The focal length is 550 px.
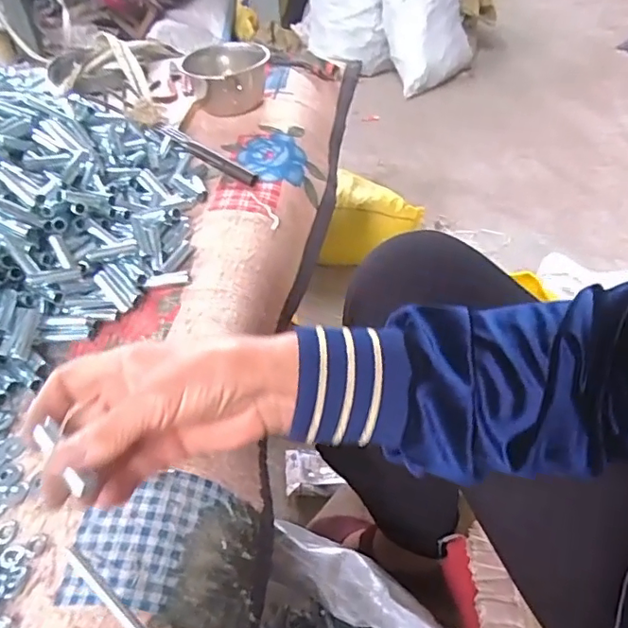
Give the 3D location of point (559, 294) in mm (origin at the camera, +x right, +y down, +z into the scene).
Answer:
(376, -30, 846)

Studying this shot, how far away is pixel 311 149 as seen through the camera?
0.74 m

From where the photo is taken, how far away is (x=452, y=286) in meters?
0.49

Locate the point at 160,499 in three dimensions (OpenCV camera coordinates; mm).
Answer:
(-96, 116, 344)

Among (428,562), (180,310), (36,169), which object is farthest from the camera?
(428,562)

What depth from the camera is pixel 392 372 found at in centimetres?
32.7

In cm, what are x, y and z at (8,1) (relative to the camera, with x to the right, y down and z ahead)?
(-128.9, -131.7, 232.8)

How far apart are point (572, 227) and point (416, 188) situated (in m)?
0.43

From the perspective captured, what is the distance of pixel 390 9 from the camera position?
206.1cm

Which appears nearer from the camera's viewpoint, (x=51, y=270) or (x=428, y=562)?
(x=51, y=270)

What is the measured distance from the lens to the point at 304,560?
468 millimetres

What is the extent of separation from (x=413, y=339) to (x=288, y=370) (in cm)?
7.2

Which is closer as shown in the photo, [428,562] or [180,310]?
[180,310]

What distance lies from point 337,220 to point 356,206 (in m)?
0.07

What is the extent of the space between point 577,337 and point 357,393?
127 mm

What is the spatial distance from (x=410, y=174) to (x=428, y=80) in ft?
2.04

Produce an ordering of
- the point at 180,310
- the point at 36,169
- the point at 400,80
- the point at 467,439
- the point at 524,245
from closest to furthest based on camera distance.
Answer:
the point at 467,439
the point at 180,310
the point at 36,169
the point at 524,245
the point at 400,80

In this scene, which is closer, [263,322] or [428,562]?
[263,322]

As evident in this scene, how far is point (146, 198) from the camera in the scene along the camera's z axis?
590 millimetres

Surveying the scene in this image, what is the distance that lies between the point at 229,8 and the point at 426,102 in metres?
0.96

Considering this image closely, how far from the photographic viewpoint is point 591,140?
70.54 inches

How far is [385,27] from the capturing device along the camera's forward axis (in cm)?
210.9

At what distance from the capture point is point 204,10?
226.3 centimetres
